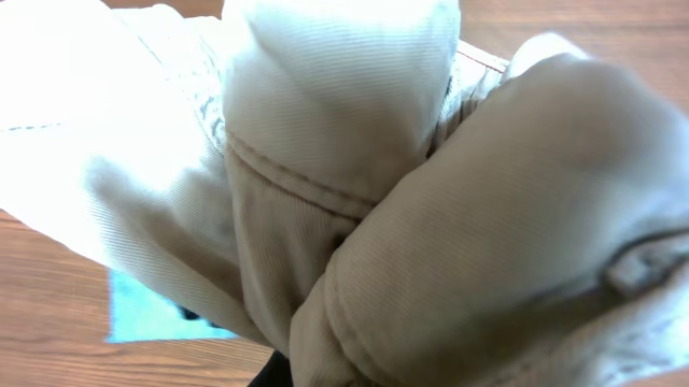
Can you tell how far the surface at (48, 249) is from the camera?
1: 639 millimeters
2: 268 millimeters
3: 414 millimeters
3: 414 millimeters
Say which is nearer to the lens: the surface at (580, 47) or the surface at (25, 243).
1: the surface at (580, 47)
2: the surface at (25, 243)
1: the surface at (580, 47)
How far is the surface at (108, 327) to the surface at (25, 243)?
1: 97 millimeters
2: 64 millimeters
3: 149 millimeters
3: 149 millimeters
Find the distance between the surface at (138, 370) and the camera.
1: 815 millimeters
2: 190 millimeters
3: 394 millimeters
3: 394 millimeters
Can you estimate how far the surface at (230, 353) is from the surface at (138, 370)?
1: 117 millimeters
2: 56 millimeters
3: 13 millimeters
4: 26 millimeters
1: 117 millimeters
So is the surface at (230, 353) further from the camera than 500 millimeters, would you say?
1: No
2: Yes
1: No
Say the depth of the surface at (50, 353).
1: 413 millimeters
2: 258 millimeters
1: 413 millimeters
